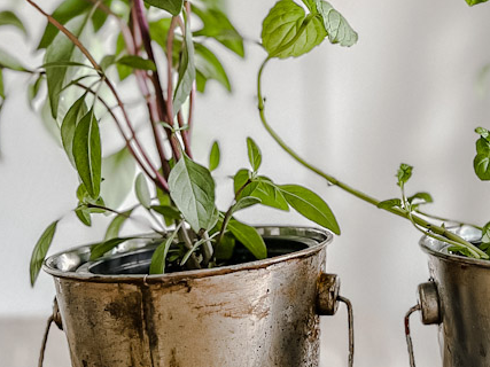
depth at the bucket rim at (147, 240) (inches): 23.3
